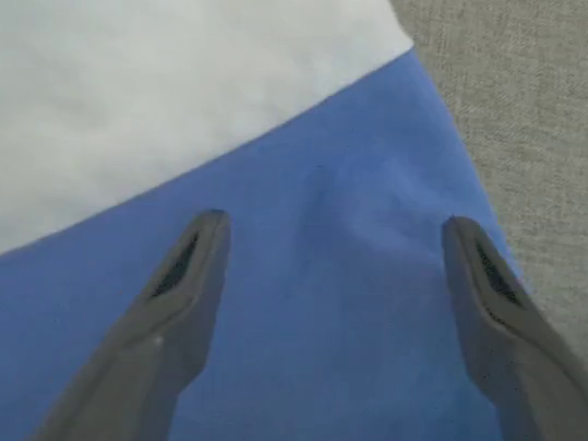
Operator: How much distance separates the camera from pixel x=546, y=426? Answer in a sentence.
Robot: In camera coordinates, pixel x=546, y=426 has a depth of 67 millimetres.
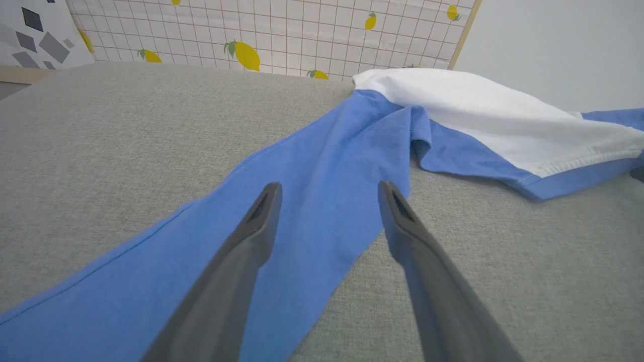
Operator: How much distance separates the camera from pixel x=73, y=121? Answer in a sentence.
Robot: In camera coordinates, pixel x=73, y=121 has a depth of 227 millimetres.
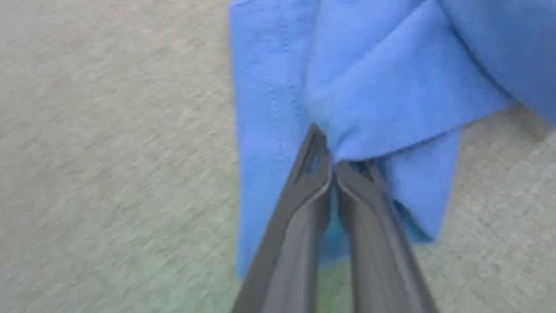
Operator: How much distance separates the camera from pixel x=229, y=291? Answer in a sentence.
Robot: In camera coordinates, pixel x=229, y=291 has a depth of 101 millimetres.
